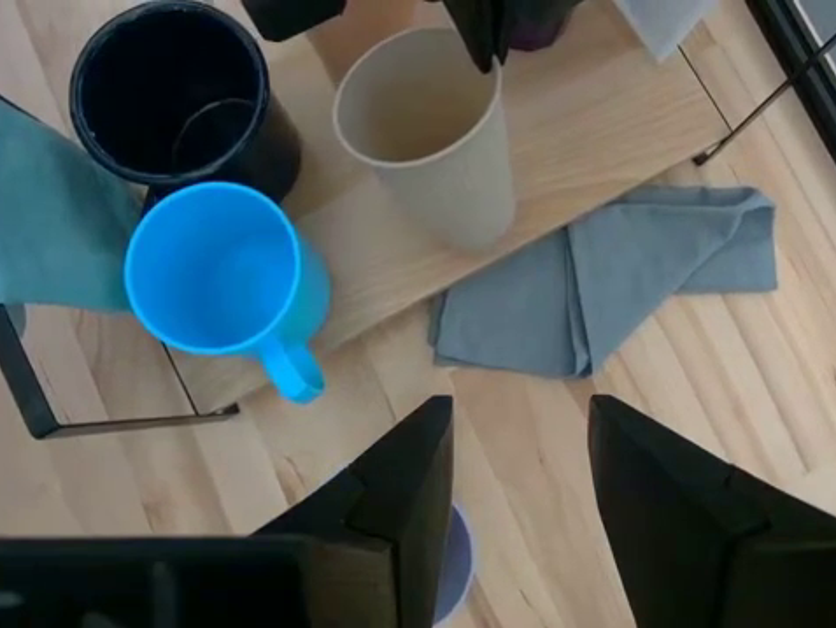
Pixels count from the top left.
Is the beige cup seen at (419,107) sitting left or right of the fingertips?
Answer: Left
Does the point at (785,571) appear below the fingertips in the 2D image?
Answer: Yes
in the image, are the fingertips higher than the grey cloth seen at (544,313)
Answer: No
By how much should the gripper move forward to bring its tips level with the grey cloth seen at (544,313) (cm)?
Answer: Around 29.2 cm
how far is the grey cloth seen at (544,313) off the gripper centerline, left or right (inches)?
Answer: Right by 1.5 in
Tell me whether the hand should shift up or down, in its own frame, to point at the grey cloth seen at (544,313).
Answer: Down
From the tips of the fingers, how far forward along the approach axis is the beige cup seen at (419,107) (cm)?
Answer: Around 24.2 cm
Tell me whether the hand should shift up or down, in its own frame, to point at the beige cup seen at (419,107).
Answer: Up
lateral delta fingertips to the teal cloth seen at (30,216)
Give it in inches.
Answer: Left by 8.5 in
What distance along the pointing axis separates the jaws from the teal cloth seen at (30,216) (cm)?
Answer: Around 16.7 cm
